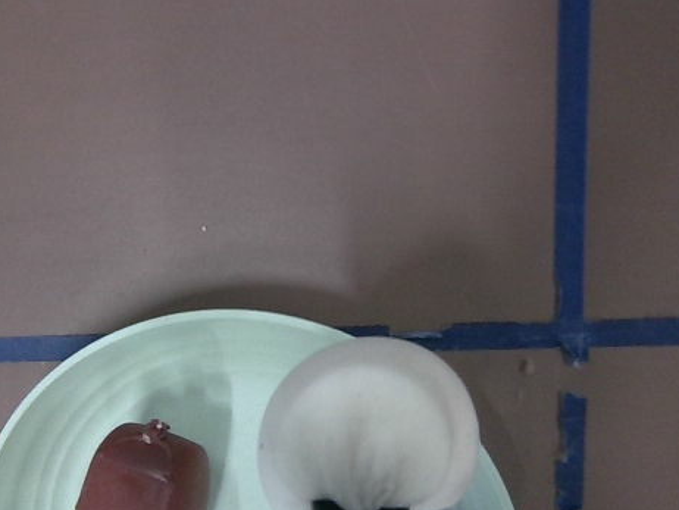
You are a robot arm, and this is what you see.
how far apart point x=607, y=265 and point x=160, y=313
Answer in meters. 0.160
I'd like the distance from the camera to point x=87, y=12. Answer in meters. 0.239
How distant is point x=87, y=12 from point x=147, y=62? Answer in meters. 0.027
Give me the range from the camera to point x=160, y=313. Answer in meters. 0.251
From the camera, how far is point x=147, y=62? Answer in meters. 0.239
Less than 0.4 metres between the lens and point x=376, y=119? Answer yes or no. yes
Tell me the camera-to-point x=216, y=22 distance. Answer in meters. 0.236
